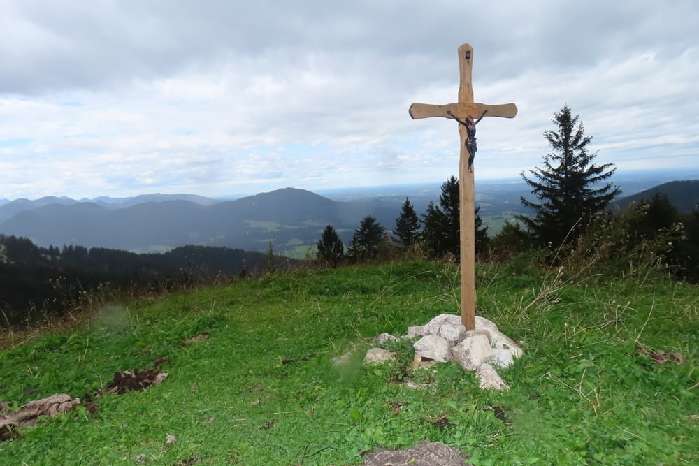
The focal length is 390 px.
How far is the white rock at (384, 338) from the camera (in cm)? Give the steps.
Edges: (372, 343), (399, 339)
Real size: about 31.3 cm
Size in pixels = sqrt((399 - 372)^2 + (343 - 339)^2) = 27 px
Depth = focal length * real size / size in pixels = 390 * 31.3 / 27 = 452.1 cm
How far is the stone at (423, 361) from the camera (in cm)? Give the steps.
Edges: (412, 361), (435, 361)
Real size: about 22.4 cm
Size in pixels = 435 - 412 = 23 px
Depth = focal length * real size / size in pixels = 390 * 22.4 / 23 = 379.8 cm
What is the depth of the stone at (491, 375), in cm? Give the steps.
Edges: (483, 363), (505, 390)
Real size: about 30.3 cm
Size in pixels = sqrt((505 - 483)^2 + (390 - 363)^2) = 35 px
Depth = focal length * real size / size in pixels = 390 * 30.3 / 35 = 337.6 cm
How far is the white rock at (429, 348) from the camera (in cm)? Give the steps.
Edges: (413, 347), (450, 347)
Real size: about 37.0 cm
Size in pixels = 450 - 413 = 37 px
Depth = focal length * real size / size in pixels = 390 * 37.0 / 37 = 390.0 cm
